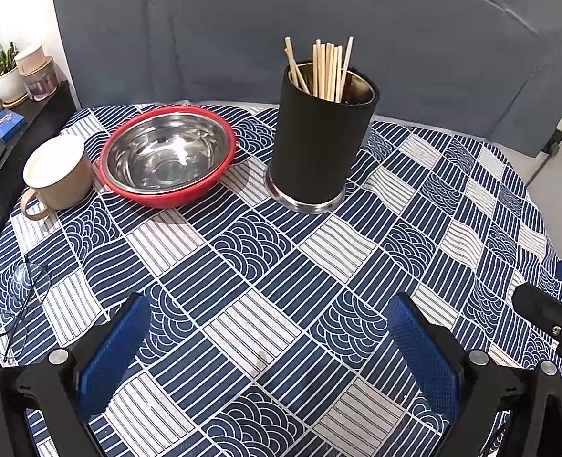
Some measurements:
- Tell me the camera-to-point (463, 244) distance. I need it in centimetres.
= 38.7
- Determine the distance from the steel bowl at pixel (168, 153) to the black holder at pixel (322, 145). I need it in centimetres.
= 22.1
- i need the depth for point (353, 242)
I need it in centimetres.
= 37.1
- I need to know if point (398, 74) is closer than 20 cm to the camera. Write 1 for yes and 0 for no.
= 0
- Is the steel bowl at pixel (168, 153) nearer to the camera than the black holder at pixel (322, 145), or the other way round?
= black holder
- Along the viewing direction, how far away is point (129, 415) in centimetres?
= 21.7
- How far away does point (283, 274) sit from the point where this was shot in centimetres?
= 33.2
